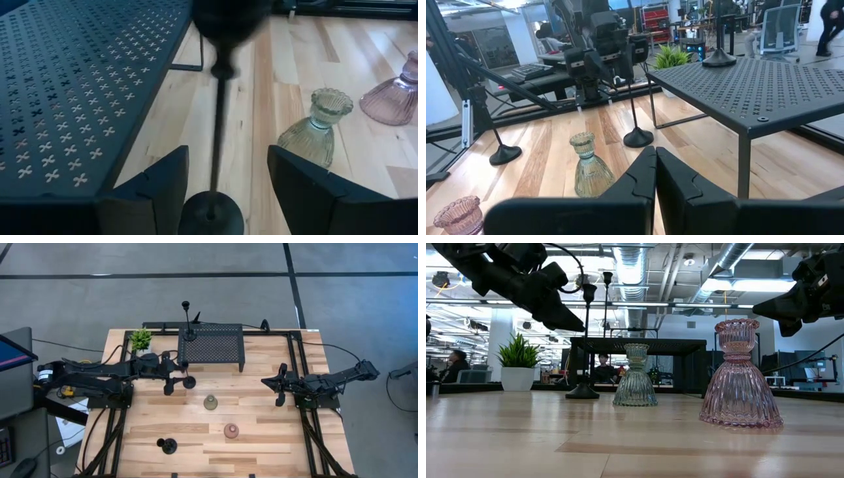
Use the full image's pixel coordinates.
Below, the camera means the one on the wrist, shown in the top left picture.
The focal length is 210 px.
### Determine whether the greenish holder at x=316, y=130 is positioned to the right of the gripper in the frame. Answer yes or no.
Yes

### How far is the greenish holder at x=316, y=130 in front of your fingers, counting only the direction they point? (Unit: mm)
127 millimetres

